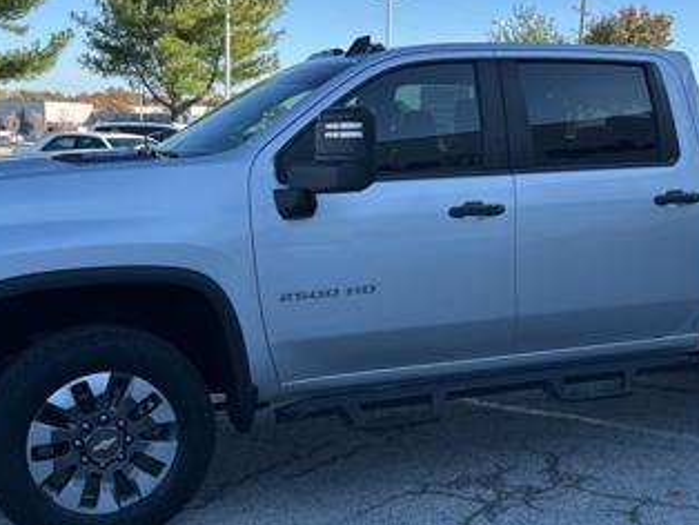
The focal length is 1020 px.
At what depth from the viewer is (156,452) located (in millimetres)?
4069

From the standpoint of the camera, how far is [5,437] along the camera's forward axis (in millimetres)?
3832

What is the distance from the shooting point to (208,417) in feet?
13.5

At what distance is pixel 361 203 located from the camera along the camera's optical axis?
13.8 ft

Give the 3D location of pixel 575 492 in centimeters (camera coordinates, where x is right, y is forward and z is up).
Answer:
(103, 460, -105)

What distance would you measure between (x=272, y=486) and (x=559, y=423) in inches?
71.3

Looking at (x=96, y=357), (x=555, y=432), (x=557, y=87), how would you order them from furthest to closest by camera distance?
(x=555, y=432) → (x=557, y=87) → (x=96, y=357)

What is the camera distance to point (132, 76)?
3706 cm

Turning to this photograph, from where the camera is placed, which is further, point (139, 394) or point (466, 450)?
point (466, 450)

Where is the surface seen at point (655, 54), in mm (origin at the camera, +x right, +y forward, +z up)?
(1516, 4998, 1030)

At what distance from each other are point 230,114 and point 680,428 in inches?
118

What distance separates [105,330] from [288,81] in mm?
1497

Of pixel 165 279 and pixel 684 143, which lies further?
pixel 684 143

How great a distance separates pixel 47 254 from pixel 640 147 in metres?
2.74

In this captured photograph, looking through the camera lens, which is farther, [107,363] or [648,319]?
[648,319]

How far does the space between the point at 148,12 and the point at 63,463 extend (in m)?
33.4

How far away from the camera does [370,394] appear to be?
431 centimetres

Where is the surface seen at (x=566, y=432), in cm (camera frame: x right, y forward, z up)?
(120, 556, -94)

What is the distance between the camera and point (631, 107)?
4.88 meters

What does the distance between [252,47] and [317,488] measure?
35393 mm

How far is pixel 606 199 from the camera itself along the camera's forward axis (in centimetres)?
464

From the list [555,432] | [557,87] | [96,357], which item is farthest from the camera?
[555,432]

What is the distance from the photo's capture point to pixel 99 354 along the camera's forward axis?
3935 mm
